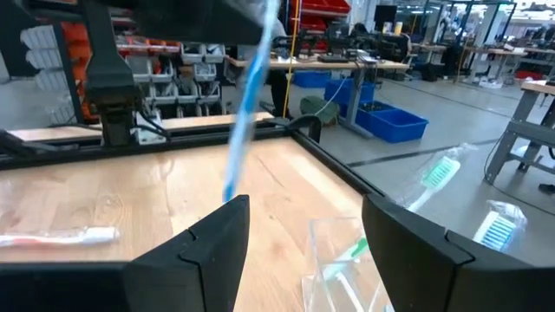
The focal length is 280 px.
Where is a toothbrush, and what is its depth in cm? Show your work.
Pixel: (442, 172)
Endpoints: (424, 176), (438, 191)
Size in pixels = √((438 − 424)² + (191 − 176)²) = 21 px
Physical size ≈ 1.6 cm
Distance from the camera = focal length × physical size ÷ size in pixels = 280 × 1.6 ÷ 21 = 21.3 cm
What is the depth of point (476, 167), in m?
2.55
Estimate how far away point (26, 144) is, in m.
0.46
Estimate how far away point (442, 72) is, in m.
5.38
